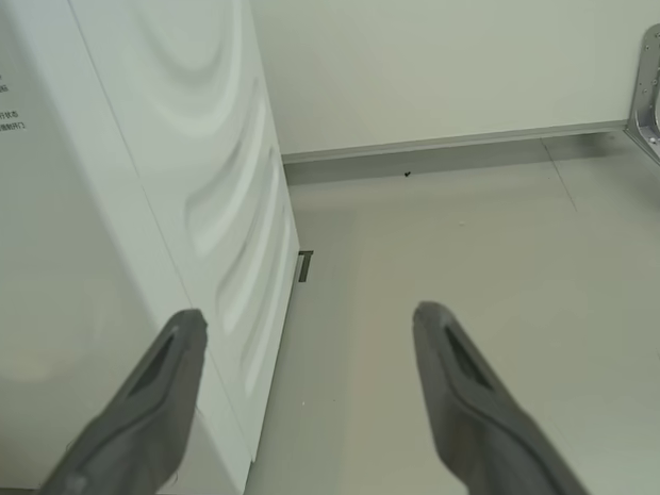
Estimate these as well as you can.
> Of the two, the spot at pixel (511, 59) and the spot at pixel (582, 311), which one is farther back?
the spot at pixel (511, 59)
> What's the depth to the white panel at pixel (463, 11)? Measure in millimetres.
~737 mm
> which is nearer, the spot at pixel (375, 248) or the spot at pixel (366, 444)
the spot at pixel (366, 444)
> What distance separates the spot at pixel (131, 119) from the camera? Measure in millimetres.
~332 mm
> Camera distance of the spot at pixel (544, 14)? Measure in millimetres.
~735 mm
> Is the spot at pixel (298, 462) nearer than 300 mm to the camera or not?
no
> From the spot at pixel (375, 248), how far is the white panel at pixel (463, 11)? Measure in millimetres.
~364 mm
